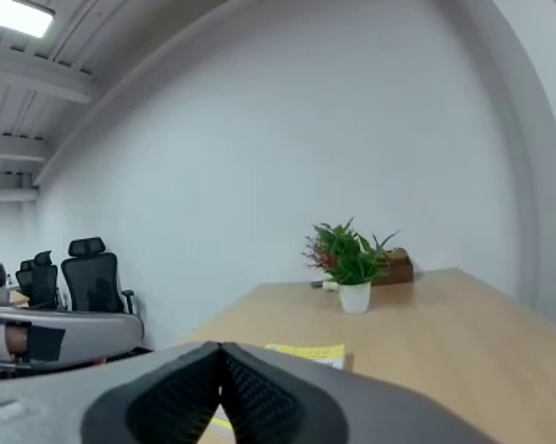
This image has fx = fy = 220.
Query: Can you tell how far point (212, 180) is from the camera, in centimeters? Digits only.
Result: 130.0
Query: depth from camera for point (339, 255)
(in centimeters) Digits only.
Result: 67.0
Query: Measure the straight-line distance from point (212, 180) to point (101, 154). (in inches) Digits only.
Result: 57.7
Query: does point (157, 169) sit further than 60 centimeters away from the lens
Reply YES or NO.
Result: YES
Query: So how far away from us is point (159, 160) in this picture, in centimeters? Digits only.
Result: 143.4
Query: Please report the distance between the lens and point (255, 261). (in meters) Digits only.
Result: 1.223
